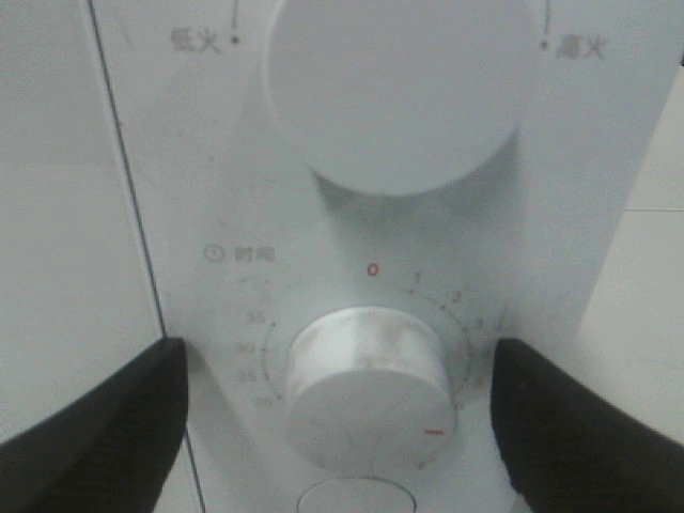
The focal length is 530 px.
Prompt: More than 1 centimeter wide: is that true of the timer knob at (363,386)?
1: Yes
2: No
Response: 1: Yes

Prompt: I want the one farther from the camera, the timer knob at (363,386) or the larger power knob at (401,90).
1: the timer knob
2: the larger power knob
Response: 1: the timer knob

